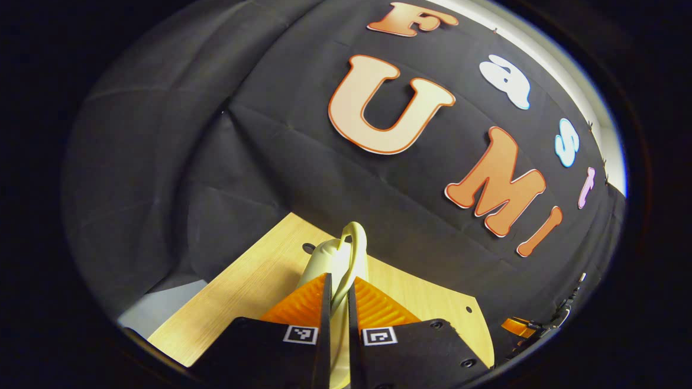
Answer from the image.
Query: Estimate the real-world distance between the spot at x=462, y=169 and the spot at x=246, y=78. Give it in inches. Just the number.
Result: 33.2
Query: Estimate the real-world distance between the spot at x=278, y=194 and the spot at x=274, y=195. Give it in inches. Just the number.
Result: 1.0
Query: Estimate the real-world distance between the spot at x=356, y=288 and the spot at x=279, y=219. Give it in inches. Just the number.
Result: 30.2
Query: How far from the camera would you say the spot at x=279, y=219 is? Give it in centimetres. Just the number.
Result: 81.2
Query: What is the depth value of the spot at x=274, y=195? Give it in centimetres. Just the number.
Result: 75.7
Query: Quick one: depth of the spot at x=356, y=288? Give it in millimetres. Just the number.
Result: 111
